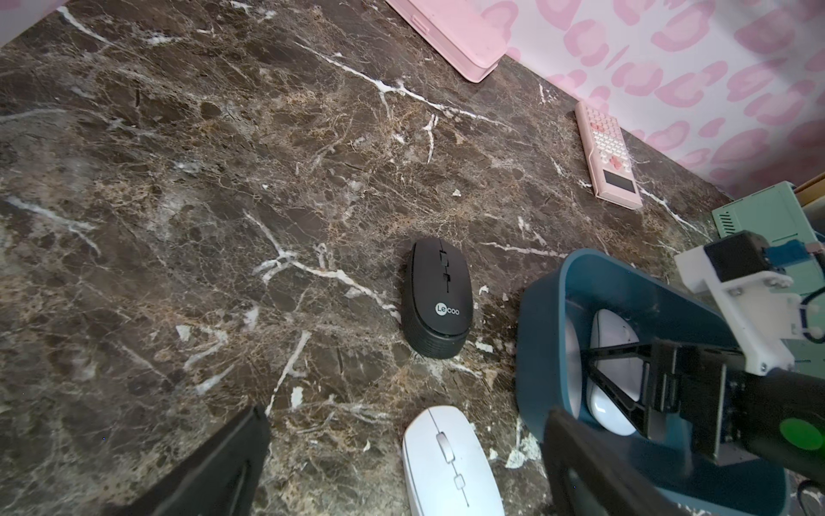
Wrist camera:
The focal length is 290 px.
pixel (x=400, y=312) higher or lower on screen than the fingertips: higher
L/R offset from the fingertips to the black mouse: right 2.6 cm
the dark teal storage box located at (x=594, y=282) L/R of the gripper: right
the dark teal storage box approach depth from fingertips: 17.9 cm
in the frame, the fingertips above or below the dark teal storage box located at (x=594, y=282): below
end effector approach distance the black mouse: 12.6 cm
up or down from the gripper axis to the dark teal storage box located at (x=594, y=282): down
